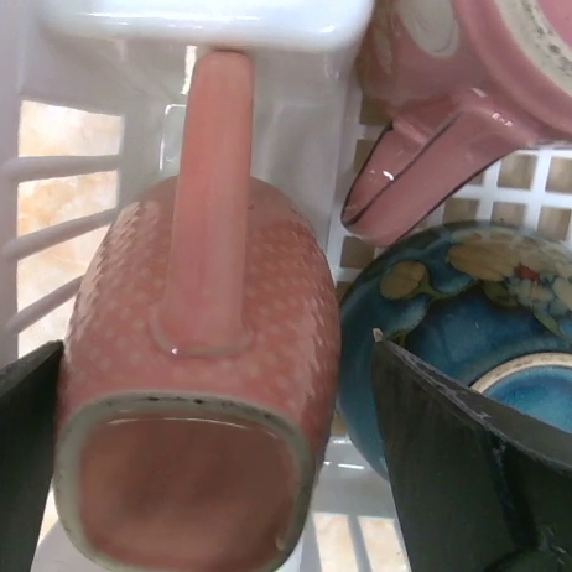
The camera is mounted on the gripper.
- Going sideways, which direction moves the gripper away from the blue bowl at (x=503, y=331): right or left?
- left
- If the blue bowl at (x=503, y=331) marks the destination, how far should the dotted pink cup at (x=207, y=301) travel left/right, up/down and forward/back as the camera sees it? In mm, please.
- 92mm right, 13mm down and 69mm forward
